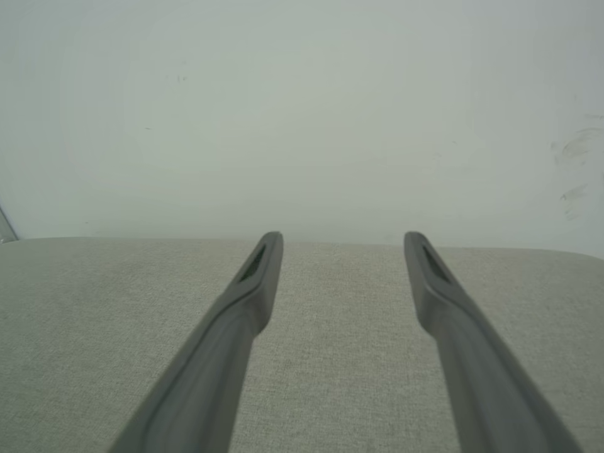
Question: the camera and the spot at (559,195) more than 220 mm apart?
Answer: yes

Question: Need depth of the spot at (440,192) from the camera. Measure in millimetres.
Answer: 590 mm

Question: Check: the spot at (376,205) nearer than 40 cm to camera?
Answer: no

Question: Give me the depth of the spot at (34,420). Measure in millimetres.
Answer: 265 mm

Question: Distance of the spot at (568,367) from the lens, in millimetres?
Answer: 241 mm

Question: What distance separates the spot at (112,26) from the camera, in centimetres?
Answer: 61.6 cm

